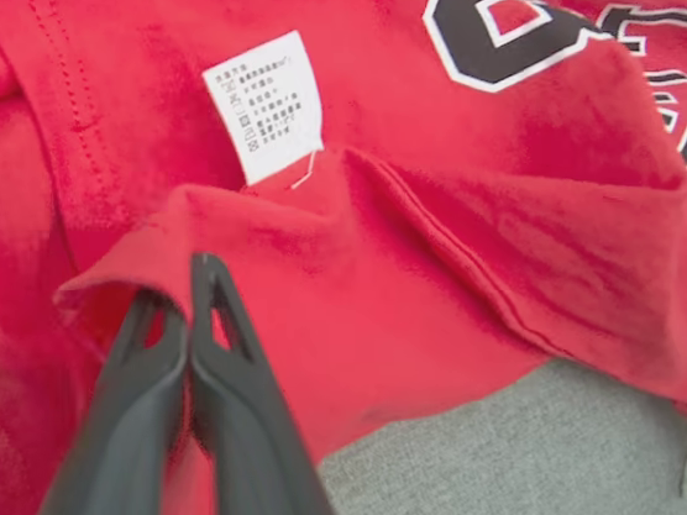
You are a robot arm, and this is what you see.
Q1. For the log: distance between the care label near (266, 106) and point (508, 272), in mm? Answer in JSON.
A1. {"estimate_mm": 98}

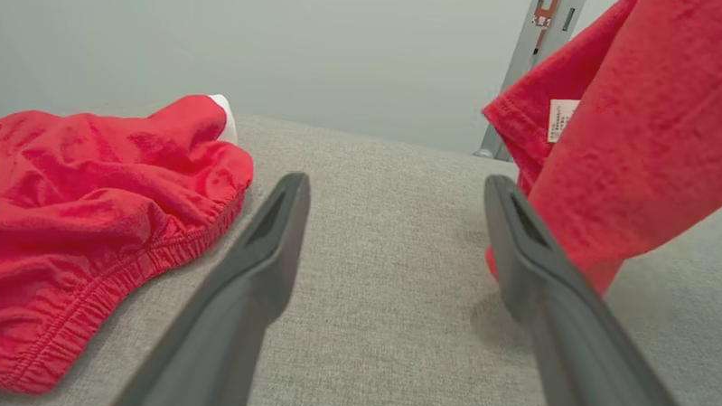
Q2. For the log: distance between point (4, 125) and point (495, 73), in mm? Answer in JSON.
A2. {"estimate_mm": 623}

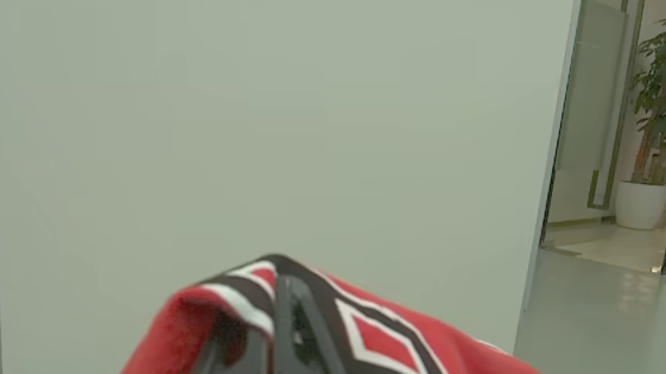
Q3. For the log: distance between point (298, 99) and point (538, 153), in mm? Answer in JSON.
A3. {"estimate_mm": 638}

